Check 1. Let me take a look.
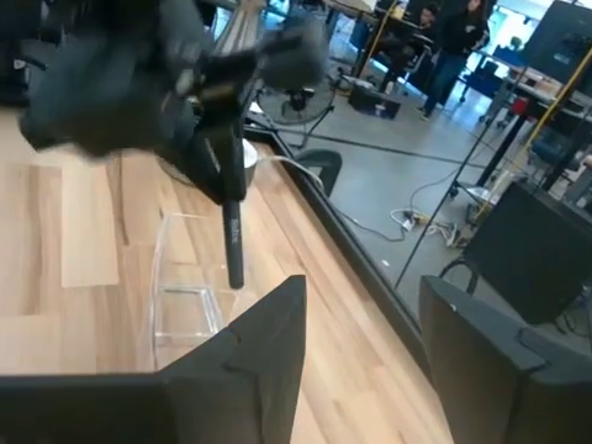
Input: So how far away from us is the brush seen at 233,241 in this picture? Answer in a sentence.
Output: The brush seen at 233,241 appears at a camera distance of 0.282 meters.
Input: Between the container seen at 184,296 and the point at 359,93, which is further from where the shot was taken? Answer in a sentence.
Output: Of the point at 359,93 and the container seen at 184,296, the one sitting further away is the point at 359,93.
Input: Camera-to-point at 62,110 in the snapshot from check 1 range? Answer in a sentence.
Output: The point at 62,110 in the snapshot from check 1 sits 0.171 meters from the camera.
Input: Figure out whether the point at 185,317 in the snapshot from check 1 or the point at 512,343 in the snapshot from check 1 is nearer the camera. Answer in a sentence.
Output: Between the point at 512,343 in the snapshot from check 1 and the point at 185,317 in the snapshot from check 1, the one that comes first in depth is the point at 512,343 in the snapshot from check 1.
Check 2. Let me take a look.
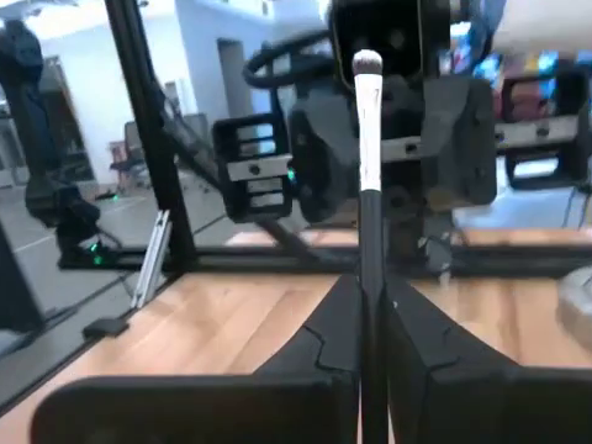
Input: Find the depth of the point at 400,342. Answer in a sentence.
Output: The estimated depth of the point at 400,342 from the camera is 0.073 meters.
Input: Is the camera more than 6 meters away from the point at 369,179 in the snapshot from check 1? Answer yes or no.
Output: No.
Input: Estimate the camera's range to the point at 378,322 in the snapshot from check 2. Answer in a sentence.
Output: The picture puts the point at 378,322 in the snapshot from check 2 at a depth of 0.090 meters.
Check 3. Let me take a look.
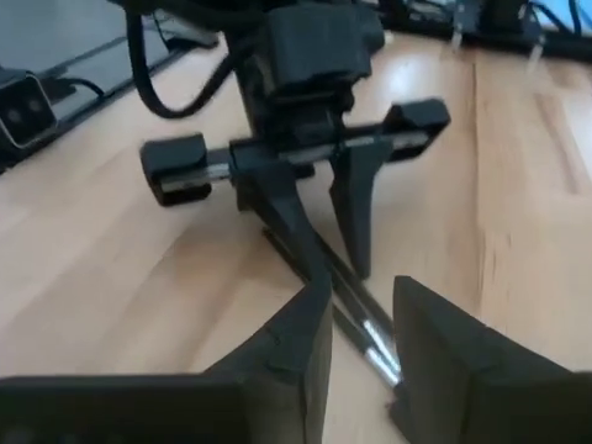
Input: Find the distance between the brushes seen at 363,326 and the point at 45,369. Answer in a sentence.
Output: Going straight from the brushes seen at 363,326 to the point at 45,369 covers 0.151 meters.
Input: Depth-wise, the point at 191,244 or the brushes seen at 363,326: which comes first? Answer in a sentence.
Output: In the depth comparison of the point at 191,244 and the brushes seen at 363,326, the closer one is the brushes seen at 363,326.
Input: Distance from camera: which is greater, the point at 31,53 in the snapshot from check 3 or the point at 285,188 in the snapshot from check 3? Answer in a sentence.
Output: Of the point at 31,53 in the snapshot from check 3 and the point at 285,188 in the snapshot from check 3, the one sitting further away is the point at 31,53 in the snapshot from check 3.
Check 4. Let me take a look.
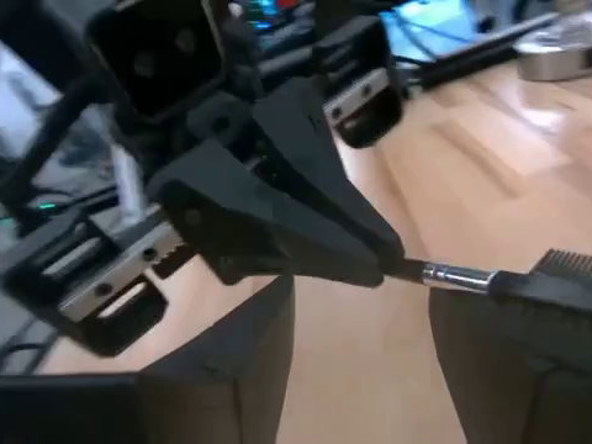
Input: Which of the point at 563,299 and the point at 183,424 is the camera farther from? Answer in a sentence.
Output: When the point at 563,299 and the point at 183,424 are compared by camera distance, the farther is the point at 563,299.
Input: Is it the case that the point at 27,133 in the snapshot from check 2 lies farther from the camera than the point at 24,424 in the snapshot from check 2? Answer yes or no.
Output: Yes.
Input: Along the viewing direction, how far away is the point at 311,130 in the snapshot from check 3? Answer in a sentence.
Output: Measured from the camera, the point at 311,130 in the snapshot from check 3 is 0.236 meters away.
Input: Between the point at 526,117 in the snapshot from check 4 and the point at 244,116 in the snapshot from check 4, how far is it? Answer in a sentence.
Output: As the crow flies, the point at 244,116 in the snapshot from check 4 to the point at 526,117 in the snapshot from check 4 is 0.349 meters.
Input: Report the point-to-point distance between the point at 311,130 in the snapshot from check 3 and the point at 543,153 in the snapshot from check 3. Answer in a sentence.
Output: The Euclidean distance from the point at 311,130 in the snapshot from check 3 to the point at 543,153 in the snapshot from check 3 measures 0.235 meters.
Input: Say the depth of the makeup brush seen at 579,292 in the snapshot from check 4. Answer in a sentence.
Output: Measured from the camera, the makeup brush seen at 579,292 in the snapshot from check 4 is 0.089 meters away.
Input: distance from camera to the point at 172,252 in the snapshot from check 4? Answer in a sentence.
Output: Seen from the camera, the point at 172,252 in the snapshot from check 4 lies at a depth of 0.164 meters.
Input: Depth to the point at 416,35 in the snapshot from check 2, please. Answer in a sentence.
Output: Seen from the camera, the point at 416,35 in the snapshot from check 2 lies at a depth of 0.201 meters.
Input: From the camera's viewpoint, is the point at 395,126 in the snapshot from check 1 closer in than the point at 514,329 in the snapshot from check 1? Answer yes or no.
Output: No.
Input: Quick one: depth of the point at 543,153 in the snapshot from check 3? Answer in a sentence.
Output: The estimated depth of the point at 543,153 in the snapshot from check 3 from the camera is 0.339 meters.
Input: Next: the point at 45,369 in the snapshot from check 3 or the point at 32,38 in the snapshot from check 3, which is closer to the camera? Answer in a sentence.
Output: Comparing the point at 45,369 in the snapshot from check 3 with the point at 32,38 in the snapshot from check 3, the nearer to the camera is the point at 45,369 in the snapshot from check 3.
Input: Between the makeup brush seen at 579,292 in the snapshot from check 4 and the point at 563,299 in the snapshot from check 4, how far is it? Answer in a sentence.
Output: Measured point to point, the point at 563,299 in the snapshot from check 4 and the makeup brush seen at 579,292 in the snapshot from check 4 are 0.004 meters apart.
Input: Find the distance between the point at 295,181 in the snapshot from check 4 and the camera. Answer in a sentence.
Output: The point at 295,181 in the snapshot from check 4 sits 0.137 meters from the camera.
